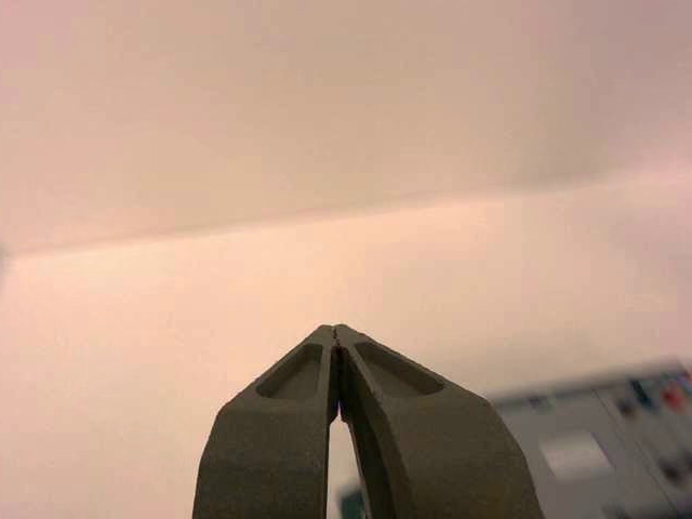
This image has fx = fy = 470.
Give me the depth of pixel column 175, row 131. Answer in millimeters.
553 mm.
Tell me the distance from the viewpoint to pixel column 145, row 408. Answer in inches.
17.7 in.
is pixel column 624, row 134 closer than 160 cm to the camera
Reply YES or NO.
YES.
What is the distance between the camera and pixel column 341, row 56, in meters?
0.557 m.
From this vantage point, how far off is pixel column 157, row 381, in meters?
0.469 m.
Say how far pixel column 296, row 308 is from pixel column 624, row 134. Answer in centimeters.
58.0 cm.
